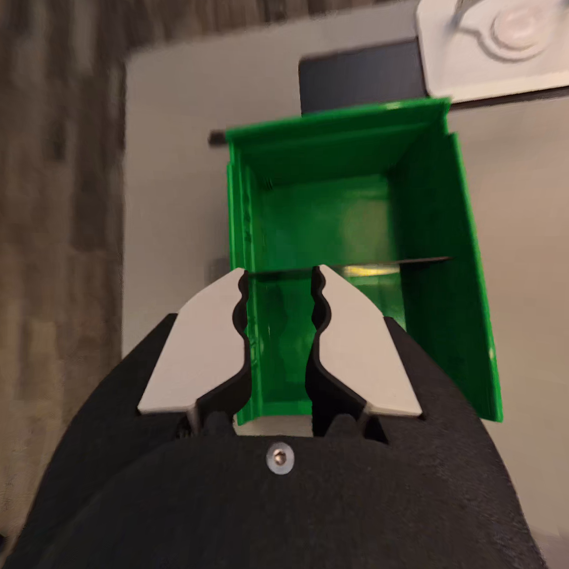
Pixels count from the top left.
the green bin at pixel x=434, y=247 depth from viewpoint - 25.5cm
pixel x=331, y=146 depth estimate - 26.9cm
measured depth of pixel x=559, y=194 - 29.6cm
distance camera to pixel x=194, y=389 - 6.6cm
farther from viewpoint pixel x=379, y=296 vs pixel x=5, y=251 - Pixel x=5, y=251
